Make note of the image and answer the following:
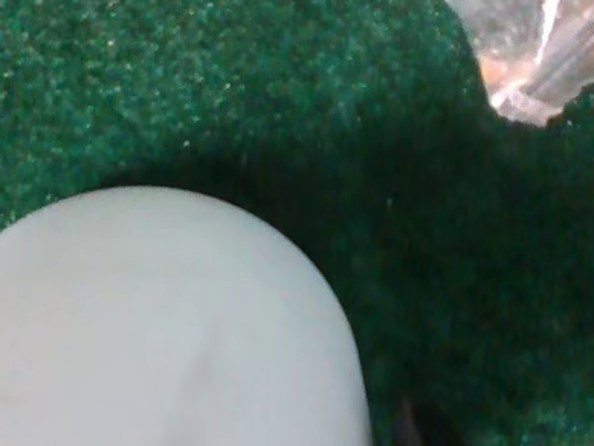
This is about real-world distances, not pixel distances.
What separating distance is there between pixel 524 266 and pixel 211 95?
60mm

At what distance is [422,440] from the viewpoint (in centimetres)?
10.6

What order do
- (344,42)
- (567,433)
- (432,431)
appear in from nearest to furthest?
1. (432,431)
2. (344,42)
3. (567,433)

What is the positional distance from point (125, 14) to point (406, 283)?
0.064m

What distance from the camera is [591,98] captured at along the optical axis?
5.79 inches

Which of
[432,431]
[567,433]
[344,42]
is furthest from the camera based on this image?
[567,433]

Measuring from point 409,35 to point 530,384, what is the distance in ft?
0.218

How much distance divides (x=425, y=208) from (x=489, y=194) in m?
0.011

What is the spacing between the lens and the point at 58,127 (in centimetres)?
15.4

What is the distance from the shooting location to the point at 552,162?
0.151 metres

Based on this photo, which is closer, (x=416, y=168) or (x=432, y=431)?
(x=432, y=431)

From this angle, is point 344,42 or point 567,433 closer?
point 344,42

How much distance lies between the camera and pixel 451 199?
0.154m

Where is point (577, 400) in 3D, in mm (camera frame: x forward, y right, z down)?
(166, 51, 32)

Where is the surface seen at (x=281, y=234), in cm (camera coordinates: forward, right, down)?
(15.8, -0.3, 0.2)

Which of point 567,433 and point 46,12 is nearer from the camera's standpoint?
point 46,12

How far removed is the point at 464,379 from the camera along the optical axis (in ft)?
0.544

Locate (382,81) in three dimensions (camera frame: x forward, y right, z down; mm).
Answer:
(148, 14, -23)

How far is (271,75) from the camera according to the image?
149mm

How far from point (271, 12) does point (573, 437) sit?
0.094 metres

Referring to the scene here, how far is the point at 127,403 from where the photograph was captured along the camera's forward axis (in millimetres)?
83

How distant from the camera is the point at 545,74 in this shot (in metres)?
0.116
